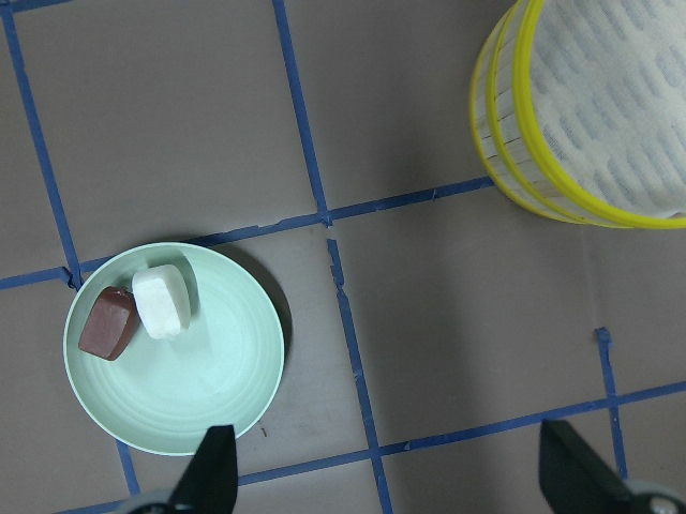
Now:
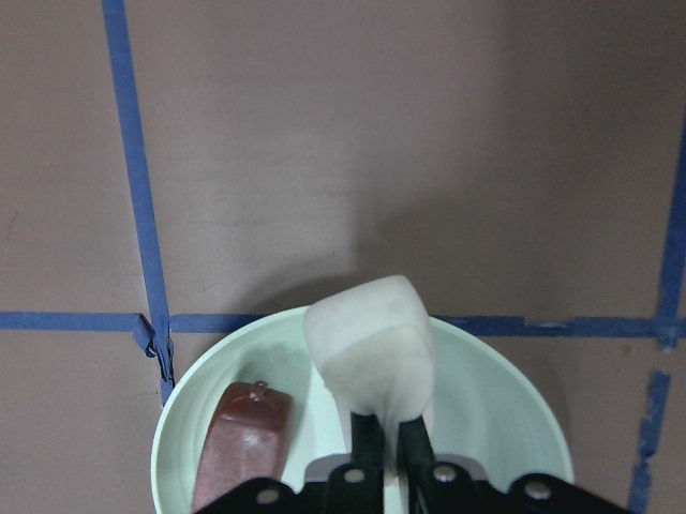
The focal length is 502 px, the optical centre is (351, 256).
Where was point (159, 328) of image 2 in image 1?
[74, 272]
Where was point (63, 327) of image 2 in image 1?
[21, 284]
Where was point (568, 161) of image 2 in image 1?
[253, 146]
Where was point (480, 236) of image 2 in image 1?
[225, 188]
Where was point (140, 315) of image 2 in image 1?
[63, 267]
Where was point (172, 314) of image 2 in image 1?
[80, 262]
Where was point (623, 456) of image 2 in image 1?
[330, 290]
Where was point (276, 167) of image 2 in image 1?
[121, 174]
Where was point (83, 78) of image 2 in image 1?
[19, 149]
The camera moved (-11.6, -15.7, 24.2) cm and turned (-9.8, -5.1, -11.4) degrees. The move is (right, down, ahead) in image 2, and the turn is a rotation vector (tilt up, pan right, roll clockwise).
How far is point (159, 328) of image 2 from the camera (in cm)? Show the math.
In image 1: (74, 272)
Lens distortion: small
With the camera's turn undone = (74, 272) rotated by (9.8, 5.1, 11.4) degrees = (136, 138)
Shift in y = 138 - 328 = -190 px
Pixels from centre = 138 - 256 = -118 px
Depth = (focal length * move down - pixels from centre * move ahead) / shift = (502 * (-15.7) - (-118) * 24.2) / (-190) = (-7881.4 - (-2855.6)) / (-190) = -5025.8 / (-190) = 26.5 cm
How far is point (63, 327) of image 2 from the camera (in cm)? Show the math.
In image 1: (21, 284)
Lens distortion: small
With the camera's turn undone = (21, 284) rotated by (9.8, 5.1, 11.4) degrees = (86, 140)
Shift in y = 140 - 327 = -187 px
Pixels from centre = 140 - 256 = -116 px
Depth = (focal length * move down - pixels from centre * move ahead) / shift = (502 * (-15.7) - (-116) * 24.2) / (-187) = (-7881.4 - (-2807.2)) / (-187) = -5074.2 / (-187) = 27.1 cm
